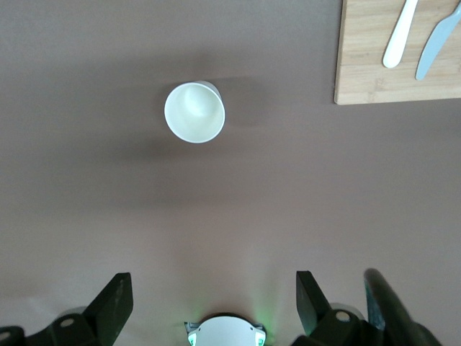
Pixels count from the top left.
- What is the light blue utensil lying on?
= a wooden board
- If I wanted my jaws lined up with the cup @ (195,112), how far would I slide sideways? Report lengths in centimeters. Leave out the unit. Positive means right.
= -4.2
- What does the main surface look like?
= It is a plain, smooth, greyish surface.
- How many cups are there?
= one
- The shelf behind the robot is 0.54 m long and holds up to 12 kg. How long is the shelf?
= 0.54 m
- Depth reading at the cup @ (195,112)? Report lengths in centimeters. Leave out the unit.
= 42.5
